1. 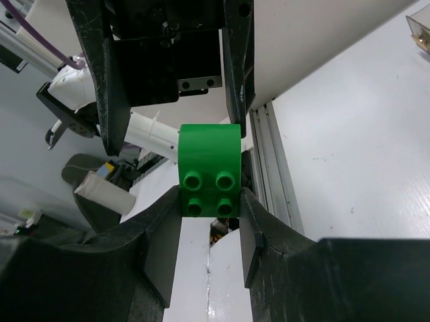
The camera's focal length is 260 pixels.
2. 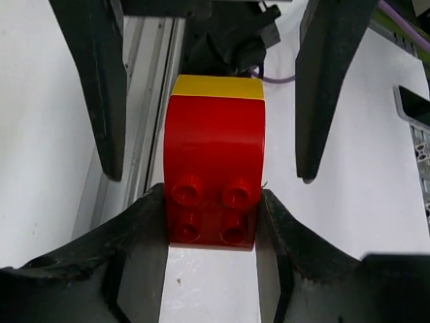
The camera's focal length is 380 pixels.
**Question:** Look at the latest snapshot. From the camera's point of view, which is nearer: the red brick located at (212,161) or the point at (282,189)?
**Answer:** the red brick located at (212,161)

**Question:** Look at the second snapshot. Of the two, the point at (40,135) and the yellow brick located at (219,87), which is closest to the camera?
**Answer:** the yellow brick located at (219,87)

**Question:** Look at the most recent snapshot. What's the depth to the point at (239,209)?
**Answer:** about 13.0cm

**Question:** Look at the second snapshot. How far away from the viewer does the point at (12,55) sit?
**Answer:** about 39.8cm

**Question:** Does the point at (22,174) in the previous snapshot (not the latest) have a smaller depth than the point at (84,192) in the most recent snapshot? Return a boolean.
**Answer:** false

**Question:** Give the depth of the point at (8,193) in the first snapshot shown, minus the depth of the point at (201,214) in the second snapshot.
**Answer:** 221.0cm

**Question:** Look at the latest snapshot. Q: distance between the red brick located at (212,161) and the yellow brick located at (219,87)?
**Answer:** about 2.8cm

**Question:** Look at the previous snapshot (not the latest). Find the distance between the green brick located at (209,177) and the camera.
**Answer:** about 13.5cm

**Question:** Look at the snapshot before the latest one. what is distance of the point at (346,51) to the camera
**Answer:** about 61.3cm

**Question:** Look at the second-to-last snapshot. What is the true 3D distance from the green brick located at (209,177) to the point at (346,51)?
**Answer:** about 62.3cm

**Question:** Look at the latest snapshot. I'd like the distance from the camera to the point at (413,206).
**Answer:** about 65.8cm

